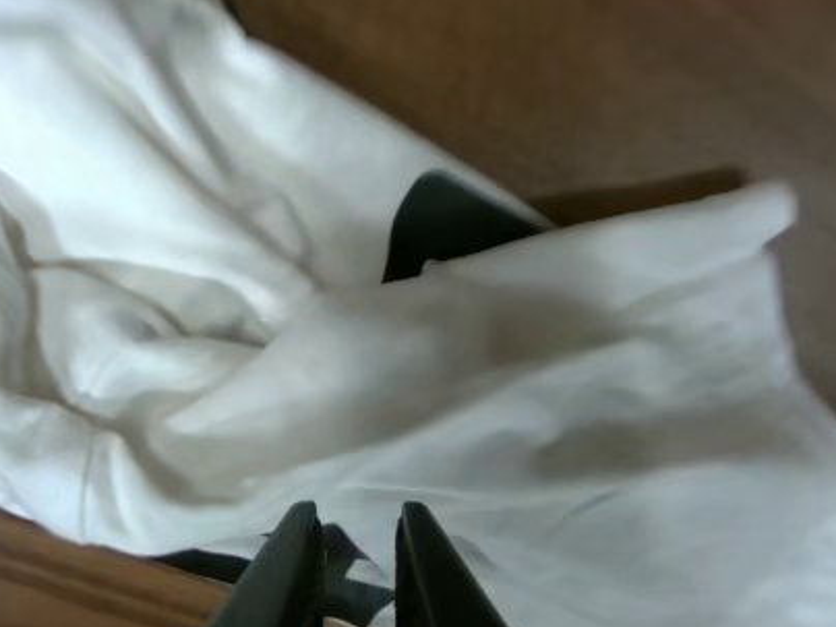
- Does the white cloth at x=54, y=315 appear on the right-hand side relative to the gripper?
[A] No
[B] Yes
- [A]
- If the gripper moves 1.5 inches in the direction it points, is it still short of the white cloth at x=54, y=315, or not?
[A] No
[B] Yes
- [B]
